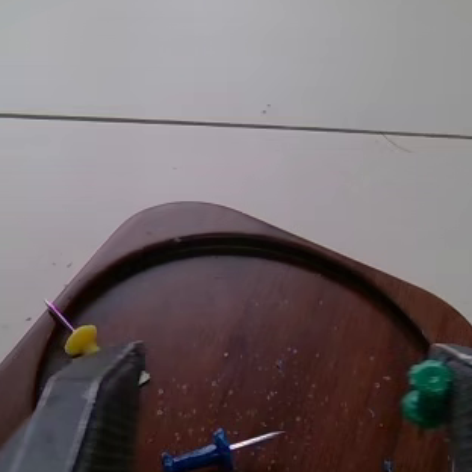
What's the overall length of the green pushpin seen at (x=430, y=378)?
11 mm.
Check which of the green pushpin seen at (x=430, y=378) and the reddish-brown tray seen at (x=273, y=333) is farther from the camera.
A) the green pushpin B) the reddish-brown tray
B)
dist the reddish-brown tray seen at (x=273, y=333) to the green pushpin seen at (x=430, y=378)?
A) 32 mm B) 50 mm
B)
